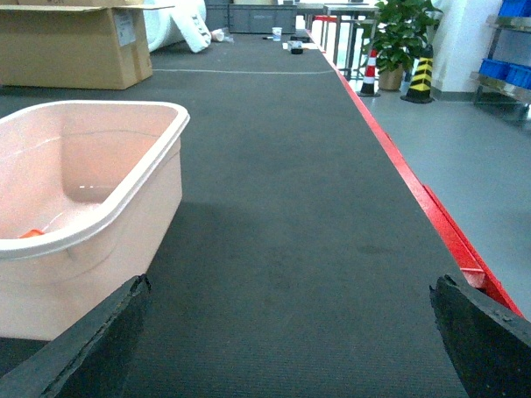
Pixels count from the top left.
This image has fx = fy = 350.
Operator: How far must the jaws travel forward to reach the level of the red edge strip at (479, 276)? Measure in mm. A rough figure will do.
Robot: Around 257 millimeters to go.
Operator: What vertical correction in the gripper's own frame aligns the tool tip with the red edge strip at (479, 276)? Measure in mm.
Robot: It's 223 millimeters down.
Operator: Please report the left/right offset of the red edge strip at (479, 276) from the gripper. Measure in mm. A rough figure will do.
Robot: 262 millimeters to the right or so.
